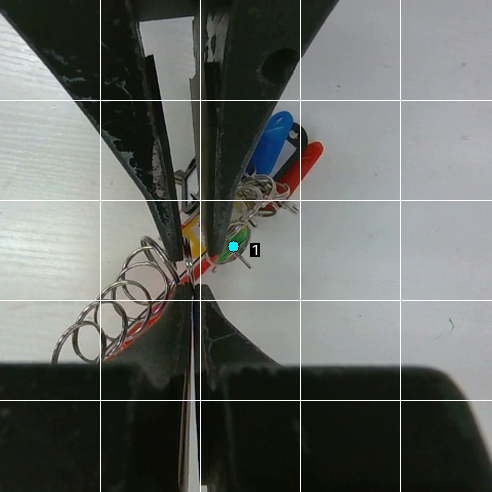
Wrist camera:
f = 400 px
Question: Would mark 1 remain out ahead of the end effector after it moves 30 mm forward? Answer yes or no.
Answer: yes

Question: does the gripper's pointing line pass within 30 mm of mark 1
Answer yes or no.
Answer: no

